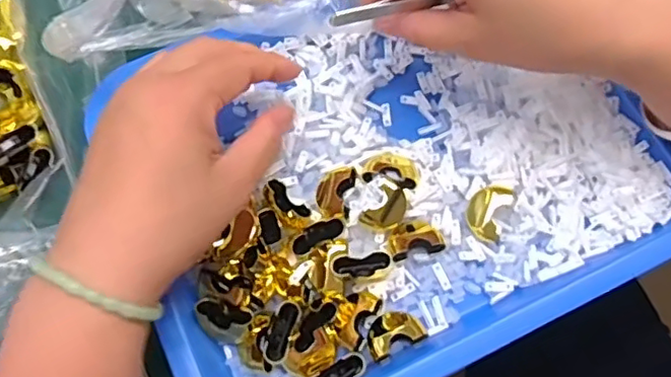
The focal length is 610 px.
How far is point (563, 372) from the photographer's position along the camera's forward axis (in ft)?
1.903

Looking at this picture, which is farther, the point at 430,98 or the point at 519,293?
the point at 430,98

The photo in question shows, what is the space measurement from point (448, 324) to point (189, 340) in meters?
0.131

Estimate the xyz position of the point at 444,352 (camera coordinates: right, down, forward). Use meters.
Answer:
(0.056, 0.085, 0.314)

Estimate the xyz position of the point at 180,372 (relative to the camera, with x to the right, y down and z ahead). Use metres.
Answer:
(-0.074, 0.088, 0.289)

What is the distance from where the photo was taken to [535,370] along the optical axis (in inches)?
23.23

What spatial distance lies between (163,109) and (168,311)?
10.4 cm

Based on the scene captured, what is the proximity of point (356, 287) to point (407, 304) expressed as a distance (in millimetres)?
29

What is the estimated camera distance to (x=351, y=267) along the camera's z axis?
309mm

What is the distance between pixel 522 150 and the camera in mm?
328

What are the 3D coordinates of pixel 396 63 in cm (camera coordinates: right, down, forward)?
(3.7, -7.6, 36.7)

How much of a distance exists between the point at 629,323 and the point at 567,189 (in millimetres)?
313

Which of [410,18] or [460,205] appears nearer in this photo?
[410,18]

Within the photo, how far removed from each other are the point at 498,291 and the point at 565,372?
320mm

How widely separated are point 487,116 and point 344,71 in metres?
0.088

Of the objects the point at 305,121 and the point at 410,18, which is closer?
the point at 410,18

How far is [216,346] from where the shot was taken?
0.312 m

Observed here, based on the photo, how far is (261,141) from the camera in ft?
0.948

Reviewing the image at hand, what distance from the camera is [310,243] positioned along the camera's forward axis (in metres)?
0.308

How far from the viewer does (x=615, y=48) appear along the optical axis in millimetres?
252

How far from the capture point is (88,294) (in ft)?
0.763
